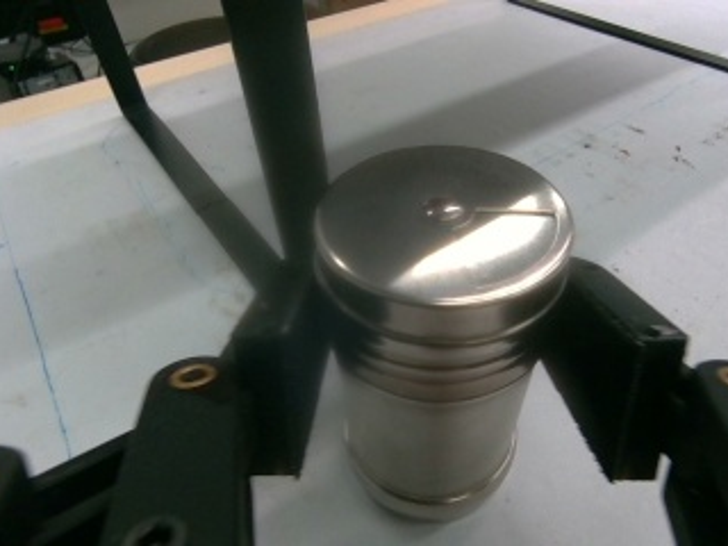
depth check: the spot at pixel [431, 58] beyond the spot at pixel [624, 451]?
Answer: Yes
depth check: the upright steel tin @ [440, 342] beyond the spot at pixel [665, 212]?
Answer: No
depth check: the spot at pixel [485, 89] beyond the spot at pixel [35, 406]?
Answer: Yes
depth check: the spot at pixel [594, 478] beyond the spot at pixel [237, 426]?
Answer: Yes
